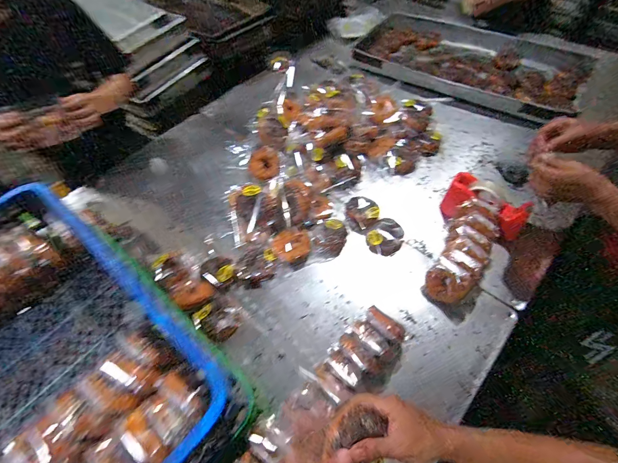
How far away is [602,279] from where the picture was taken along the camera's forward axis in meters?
0.534

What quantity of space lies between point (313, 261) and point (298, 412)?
337 mm

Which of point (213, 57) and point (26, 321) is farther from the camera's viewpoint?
point (213, 57)

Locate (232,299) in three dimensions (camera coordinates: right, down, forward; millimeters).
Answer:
(-176, 160, 727)

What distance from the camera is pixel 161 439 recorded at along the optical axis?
0.409 m

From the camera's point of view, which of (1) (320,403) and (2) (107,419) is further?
(1) (320,403)

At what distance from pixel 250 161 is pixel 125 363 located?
643 mm

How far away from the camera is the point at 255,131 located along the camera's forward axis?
0.920 meters

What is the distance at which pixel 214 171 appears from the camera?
100.6cm

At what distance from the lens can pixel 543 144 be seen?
2.011 feet

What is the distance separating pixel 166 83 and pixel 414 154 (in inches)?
38.02

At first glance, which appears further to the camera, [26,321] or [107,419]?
[26,321]

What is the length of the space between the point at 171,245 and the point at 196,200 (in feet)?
0.553

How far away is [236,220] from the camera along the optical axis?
2.626ft

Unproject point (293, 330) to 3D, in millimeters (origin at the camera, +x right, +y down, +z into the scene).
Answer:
(-32, 221, 680)

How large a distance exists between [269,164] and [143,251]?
0.413m

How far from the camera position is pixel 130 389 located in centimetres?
45.2

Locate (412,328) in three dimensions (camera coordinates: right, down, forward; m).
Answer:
(0.228, 0.213, 0.656)

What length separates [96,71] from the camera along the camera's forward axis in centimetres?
96.1

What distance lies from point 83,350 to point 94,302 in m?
0.091

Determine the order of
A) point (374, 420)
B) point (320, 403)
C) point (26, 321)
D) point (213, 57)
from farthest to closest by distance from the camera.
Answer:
point (213, 57)
point (26, 321)
point (320, 403)
point (374, 420)

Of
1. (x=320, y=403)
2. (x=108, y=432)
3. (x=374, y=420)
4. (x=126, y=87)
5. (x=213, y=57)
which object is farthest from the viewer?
(x=213, y=57)

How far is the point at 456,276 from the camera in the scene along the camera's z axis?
0.624m
